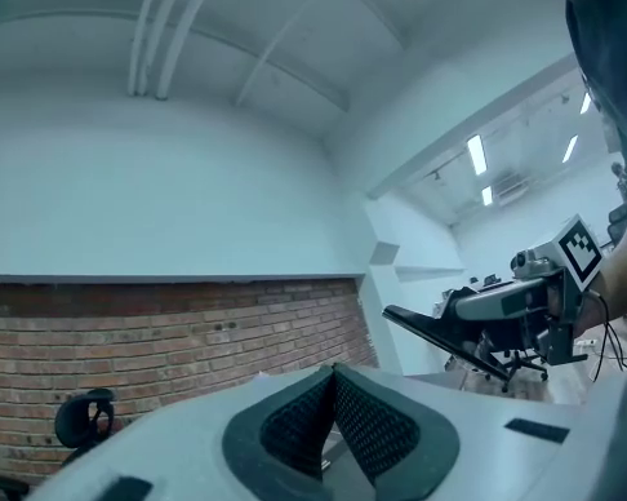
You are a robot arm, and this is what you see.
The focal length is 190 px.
What's the as-the-crow-flies distance from the spot at pixel 423,288 to the spot at pixel 217,377? In feet, please.
=> 9
In this picture, how far from the camera is the spot at pixel 401,172? In feet, please.
=> 5
How far from the camera would you say the spot at pixel 259,171 is? In feet, please.
=> 4
What distance separates the spot at pixel 281,307 from the camera? In feet, please.
=> 4
So how far away from us is the spot at pixel 447,154 in this picture? In feet, please.
=> 9
i need the depth for the spot at pixel 423,288
In feet, please.
=> 8
